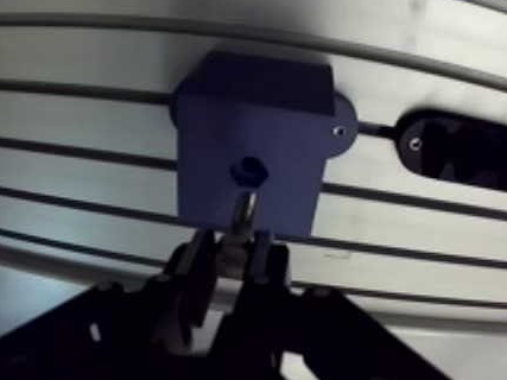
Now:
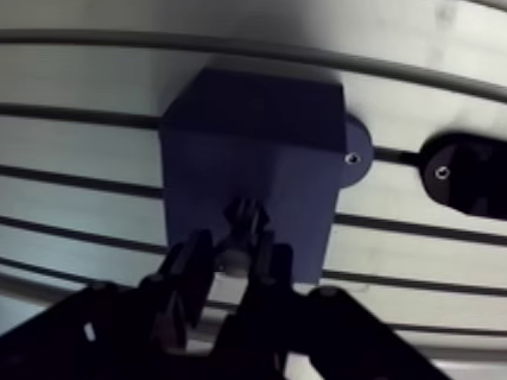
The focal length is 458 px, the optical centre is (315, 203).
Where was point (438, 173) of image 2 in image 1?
[412, 145]
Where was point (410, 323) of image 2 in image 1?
[390, 291]
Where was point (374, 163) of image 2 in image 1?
[358, 136]
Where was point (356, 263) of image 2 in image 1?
[340, 229]
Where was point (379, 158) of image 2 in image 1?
[362, 132]
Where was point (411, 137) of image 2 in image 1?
[389, 112]
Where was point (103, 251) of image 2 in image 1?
[108, 220]
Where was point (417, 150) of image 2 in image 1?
[393, 124]
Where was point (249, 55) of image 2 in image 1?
[249, 39]
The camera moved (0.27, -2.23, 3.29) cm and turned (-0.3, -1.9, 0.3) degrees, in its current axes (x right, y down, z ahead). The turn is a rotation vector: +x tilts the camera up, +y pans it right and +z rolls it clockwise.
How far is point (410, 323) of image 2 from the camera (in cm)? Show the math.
In image 1: (390, 291)
Lens distortion: too large to triangulate
Depth: about 34.4 cm
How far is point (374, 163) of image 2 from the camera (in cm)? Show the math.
In image 1: (358, 136)
Lens distortion: small
Corrected for the turn = (358, 136) rotated by (0.3, 1.9, -0.3) degrees = (373, 133)
Parallax in y = 133 - 163 = -30 px
Pixels from centre = 133 - 203 = -70 px
Depth = (focal length * move down - pixels from centre * move ahead) / parallax = (458 * (-2.23) - (-70) * 3.29) / (-30) = (-1021.34 - (-230.3)) / (-30) = -791.04 / (-30) = 26.4 cm
